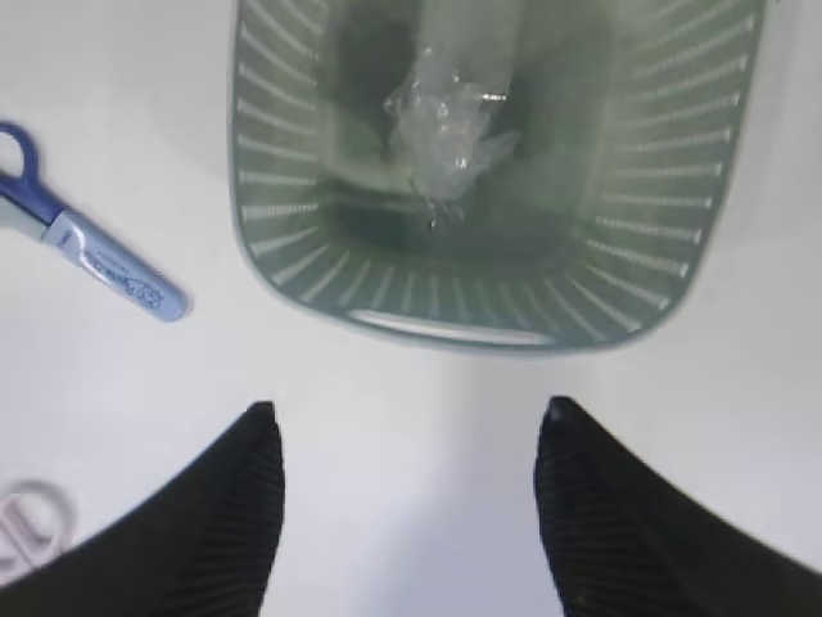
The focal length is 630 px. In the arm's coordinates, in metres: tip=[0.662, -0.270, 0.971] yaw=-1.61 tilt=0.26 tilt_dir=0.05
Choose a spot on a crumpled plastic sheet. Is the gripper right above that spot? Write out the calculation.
Crumpled plastic sheet: pixel (442, 122)
Spot straight below the gripper: (409, 302)
Offset right in the picture ≈ 0.014 m
Offset up in the picture ≈ 0.070 m
Picture right, in the arm's axes = (cos(yaw), sin(yaw)) = (cos(-1.61), sin(-1.61)) = (-0.039, -0.999)
Picture up, in the arm's axes = (-sin(yaw), cos(yaw)) = (0.999, -0.039)
Move = offset right · picture right + offset up · picture up = 0.014 · (-0.039, -0.999) + 0.070 · (0.999, -0.039) = (0.069, -0.017) m
New position = tip + move = (0.662, -0.270) + (0.069, -0.017) = (0.731, -0.287) m
Distance to move = √(0.069² + (-0.017)²) = 0.071 m
Lined up (within 0.02 m)? 0.071 ≥ 0.02, so no
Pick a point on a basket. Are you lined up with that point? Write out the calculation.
Basket: pixel (385, 315)
Spot straight below the gripper: (409, 302)
Offset right in the picture ≈ -0.009 m
Offset up in the picture ≈ -0.002 m
Picture right, in the arm's axes = (cos(yaw), sin(yaw)) = (cos(-1.61), sin(-1.61)) = (-0.039, -0.999)
Picture up, in the arm's axes = (-sin(yaw), cos(yaw)) = (0.999, -0.039)
Move = offset right · picture right + offset up · picture up = -0.009 · (-0.039, -0.999) + (-0.002) · (0.999, -0.039) = (-0.002, 0.009) m
New position = tip + move = (0.662, -0.270) + (-0.002, 0.009) = (0.660, -0.261) m
Distance to move = √((-0.002)² + 0.009²) = 0.009 m
Lined up (within 0.02 m)? 0.009 < 0.02, so yes
